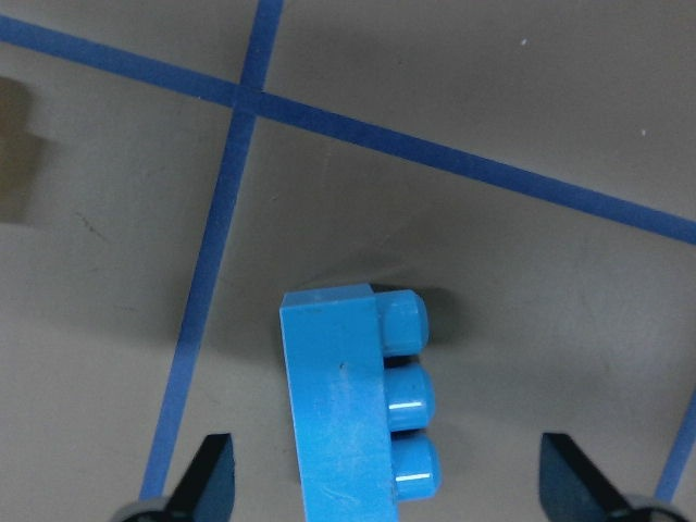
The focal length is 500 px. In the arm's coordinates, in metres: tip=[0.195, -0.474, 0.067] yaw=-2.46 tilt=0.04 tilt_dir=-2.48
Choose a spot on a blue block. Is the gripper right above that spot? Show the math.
Blue block: pixel (348, 413)
Where the gripper would land: (379, 399)
Error right in the picture ~ -0.012 m
Error up in the picture ~ -0.006 m
Picture right, in the arm's axes = (cos(yaw), sin(yaw)) = (cos(-2.46), sin(-2.46)) = (-0.777, -0.630)
Picture up, in the arm's axes = (-sin(yaw), cos(yaw)) = (0.630, -0.777)
Move = error right * picture right + error up * picture up = -0.012 * (-0.777, -0.630) + (-0.006) * (0.630, -0.777) = (0.006, 0.012) m
New position = tip + move = (0.195, -0.474) + (0.006, 0.012) = (0.201, -0.462) m
Distance to move = sqrt(0.006**2 + 0.012**2) = 0.013 m
Lined up (within 0.02 m)? 0.013 < 0.02, so yes
